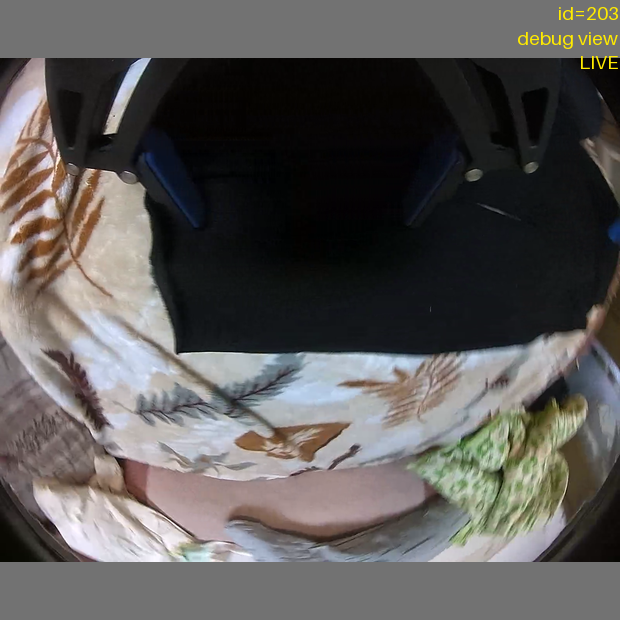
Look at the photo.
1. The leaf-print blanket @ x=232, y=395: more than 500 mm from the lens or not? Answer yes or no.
No.
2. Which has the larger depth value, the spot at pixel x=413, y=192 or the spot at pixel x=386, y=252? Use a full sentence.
Depth comparison of the spot at pixel x=413, y=192 and the spot at pixel x=386, y=252: the farther is the spot at pixel x=386, y=252.
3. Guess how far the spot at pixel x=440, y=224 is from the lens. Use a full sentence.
From the lens, the spot at pixel x=440, y=224 is about 118 mm away.
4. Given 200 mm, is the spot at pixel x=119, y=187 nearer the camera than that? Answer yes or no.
Yes.
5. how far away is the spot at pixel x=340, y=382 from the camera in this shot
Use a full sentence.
The camera is separated from the spot at pixel x=340, y=382 by 193 mm.
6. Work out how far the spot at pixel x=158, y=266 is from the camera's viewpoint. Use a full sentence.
The z-distance from the camera to the spot at pixel x=158, y=266 is 117 mm.
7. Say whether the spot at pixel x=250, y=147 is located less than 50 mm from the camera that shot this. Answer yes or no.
No.
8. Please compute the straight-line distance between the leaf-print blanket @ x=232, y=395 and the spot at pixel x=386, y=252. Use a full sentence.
The Euclidean distance from the leaf-print blanket @ x=232, y=395 to the spot at pixel x=386, y=252 measures 170 mm.
